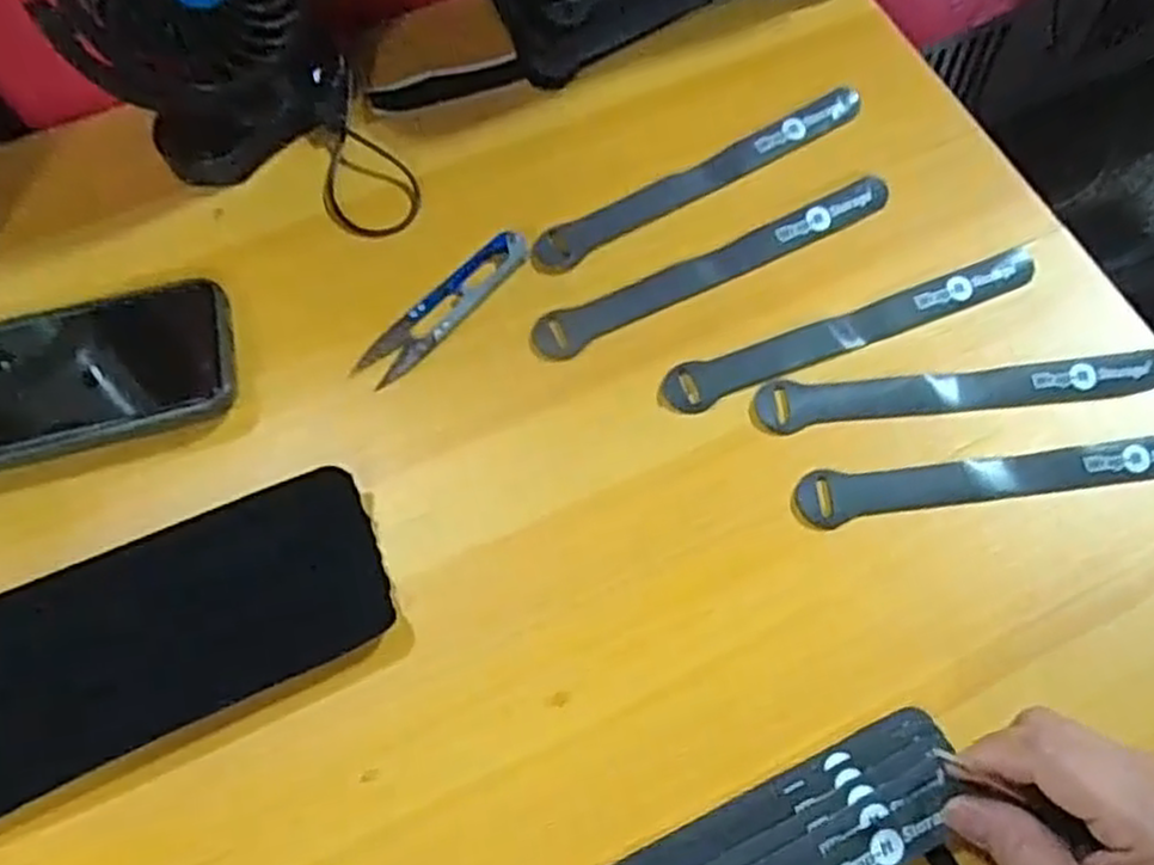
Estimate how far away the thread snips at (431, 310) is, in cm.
42.1
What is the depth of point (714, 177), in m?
0.46
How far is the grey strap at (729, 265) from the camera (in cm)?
43.9
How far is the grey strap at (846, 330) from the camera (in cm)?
42.5
